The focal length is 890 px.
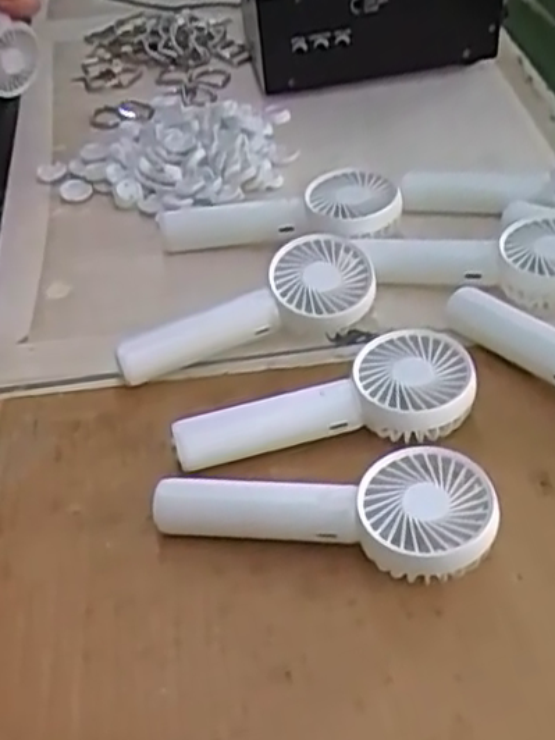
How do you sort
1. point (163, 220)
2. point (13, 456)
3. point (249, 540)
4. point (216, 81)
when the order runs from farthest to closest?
point (216, 81) > point (163, 220) > point (13, 456) > point (249, 540)

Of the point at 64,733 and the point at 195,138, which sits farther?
the point at 195,138

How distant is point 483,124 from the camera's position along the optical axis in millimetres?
669

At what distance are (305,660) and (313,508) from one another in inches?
2.49

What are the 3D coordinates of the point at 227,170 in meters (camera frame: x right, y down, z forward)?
(-0.033, -0.131, 0.593)

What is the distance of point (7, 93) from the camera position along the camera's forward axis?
0.71m

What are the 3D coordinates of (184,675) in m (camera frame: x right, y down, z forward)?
(-0.037, 0.121, 0.345)

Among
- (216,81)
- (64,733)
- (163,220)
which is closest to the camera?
(64,733)

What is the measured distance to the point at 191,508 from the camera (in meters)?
0.38

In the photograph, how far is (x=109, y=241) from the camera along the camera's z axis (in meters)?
0.58

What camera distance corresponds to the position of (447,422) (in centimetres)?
40.9

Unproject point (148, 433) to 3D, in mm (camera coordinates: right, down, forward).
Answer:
(-65, 32, 441)

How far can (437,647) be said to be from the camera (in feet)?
1.14

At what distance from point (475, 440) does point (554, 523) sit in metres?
0.06

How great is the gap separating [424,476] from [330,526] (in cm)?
4.5

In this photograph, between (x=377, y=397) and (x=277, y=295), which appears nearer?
(x=377, y=397)

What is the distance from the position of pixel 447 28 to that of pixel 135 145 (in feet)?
0.81

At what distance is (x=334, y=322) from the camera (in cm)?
47.2

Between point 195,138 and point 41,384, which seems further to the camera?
point 195,138

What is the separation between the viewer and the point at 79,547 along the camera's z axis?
15.62 inches

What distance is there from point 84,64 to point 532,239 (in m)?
0.41

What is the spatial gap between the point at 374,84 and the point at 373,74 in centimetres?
1.2

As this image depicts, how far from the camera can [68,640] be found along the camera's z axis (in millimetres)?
357
